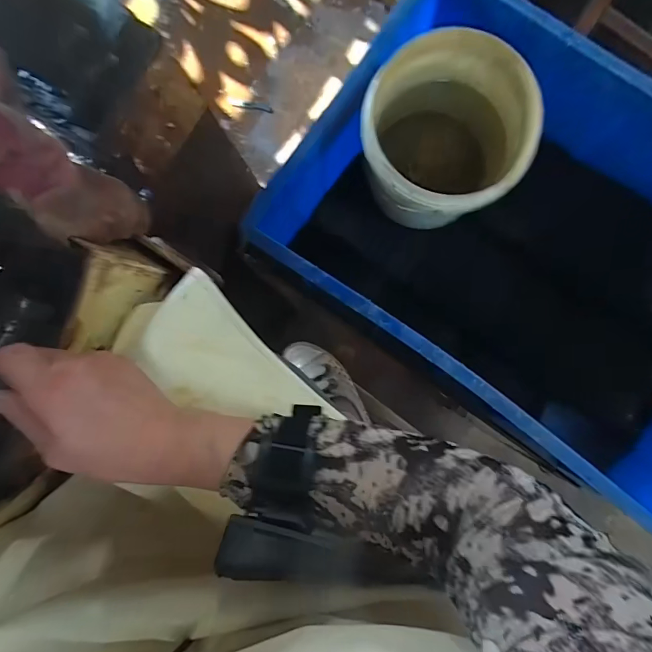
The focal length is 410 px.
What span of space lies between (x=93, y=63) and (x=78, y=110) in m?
0.057

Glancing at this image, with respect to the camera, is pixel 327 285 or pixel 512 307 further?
pixel 512 307

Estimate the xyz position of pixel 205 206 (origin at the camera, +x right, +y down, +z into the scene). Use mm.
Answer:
(-249, -248, 851)

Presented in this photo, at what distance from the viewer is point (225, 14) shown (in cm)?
122.3

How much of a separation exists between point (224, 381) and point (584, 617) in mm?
259

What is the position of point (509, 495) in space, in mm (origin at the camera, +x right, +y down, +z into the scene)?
(97, 90, 218)

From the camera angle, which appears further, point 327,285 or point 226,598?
point 327,285

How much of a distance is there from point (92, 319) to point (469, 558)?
1.072 feet

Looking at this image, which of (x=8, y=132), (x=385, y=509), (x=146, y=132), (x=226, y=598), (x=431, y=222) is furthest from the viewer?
(x=146, y=132)

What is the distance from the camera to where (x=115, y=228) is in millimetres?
380

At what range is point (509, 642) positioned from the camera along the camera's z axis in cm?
16.5

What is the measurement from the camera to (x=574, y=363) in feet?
1.727

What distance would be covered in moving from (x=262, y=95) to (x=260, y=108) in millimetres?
38

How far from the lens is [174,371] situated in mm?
316

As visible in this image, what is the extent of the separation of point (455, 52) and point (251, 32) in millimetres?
1086

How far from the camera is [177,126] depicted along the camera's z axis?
2.079 feet

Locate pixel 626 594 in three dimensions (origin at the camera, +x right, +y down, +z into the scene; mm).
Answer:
(118, 106, 162)

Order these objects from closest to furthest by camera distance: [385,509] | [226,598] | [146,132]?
[385,509]
[226,598]
[146,132]

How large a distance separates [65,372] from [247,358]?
0.439 feet

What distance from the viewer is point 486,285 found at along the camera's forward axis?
548 millimetres

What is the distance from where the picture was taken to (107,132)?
0.551m

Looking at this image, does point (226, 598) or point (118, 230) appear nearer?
point (226, 598)

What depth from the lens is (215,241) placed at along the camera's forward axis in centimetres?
90.2
